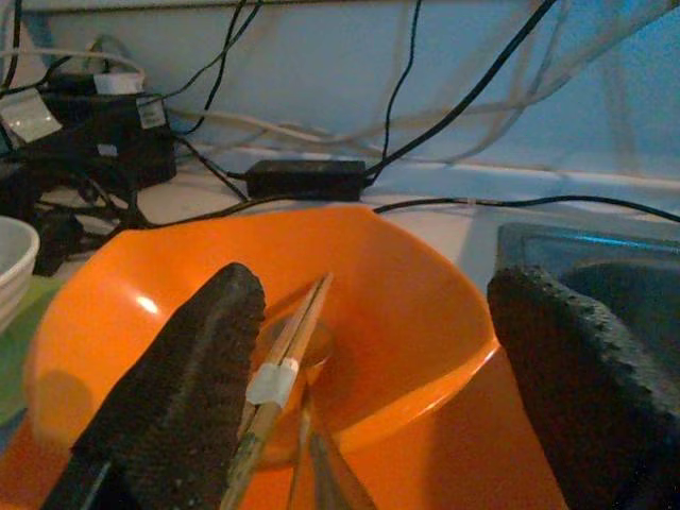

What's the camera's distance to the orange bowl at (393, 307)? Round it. About 24 cm.
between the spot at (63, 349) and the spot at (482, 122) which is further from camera The spot at (482, 122) is the farther one.
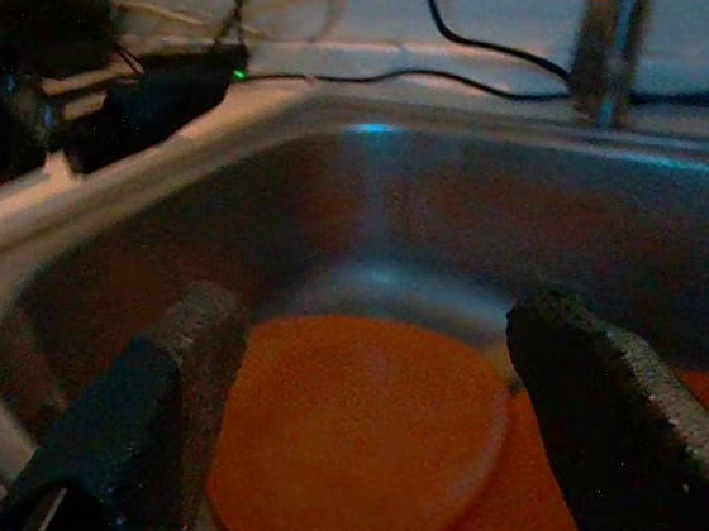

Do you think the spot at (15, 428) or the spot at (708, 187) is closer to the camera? It looks like the spot at (15, 428) is nearer.
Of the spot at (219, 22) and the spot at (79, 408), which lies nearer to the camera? It looks like the spot at (79, 408) is nearer.
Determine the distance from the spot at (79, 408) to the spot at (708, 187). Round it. Just about 38 cm.
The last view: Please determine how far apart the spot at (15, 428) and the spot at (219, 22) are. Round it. I get 55 cm.
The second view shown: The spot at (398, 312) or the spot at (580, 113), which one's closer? The closer one is the spot at (580, 113).
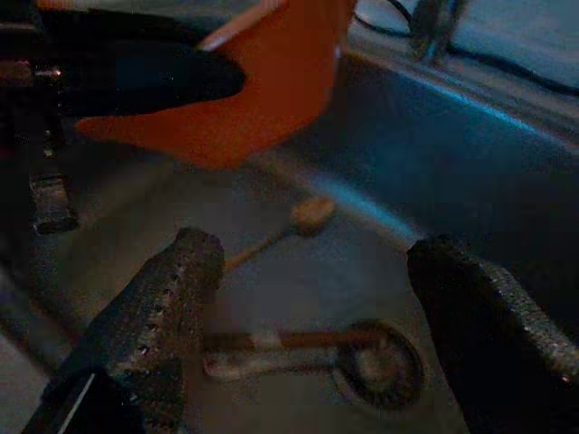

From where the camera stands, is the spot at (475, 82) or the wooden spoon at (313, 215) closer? The spot at (475, 82), it seems.
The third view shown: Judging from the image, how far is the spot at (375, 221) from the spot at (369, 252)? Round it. Somewhere around 4 cm.
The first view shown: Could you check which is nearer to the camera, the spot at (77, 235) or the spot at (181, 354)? The spot at (181, 354) is the nearer one.
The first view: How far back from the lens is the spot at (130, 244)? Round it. 25 cm or so.
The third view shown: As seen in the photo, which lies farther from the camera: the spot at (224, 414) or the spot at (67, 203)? the spot at (224, 414)
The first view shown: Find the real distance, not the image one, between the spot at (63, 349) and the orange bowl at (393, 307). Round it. That's roughly 16 cm.
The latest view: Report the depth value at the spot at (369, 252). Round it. The depth is 42 cm.
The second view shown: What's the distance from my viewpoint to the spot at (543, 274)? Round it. It's roughly 42 cm from the lens.
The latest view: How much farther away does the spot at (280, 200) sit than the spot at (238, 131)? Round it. The spot at (280, 200) is farther by 26 cm.
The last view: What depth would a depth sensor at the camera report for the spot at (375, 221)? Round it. Approximately 44 cm.
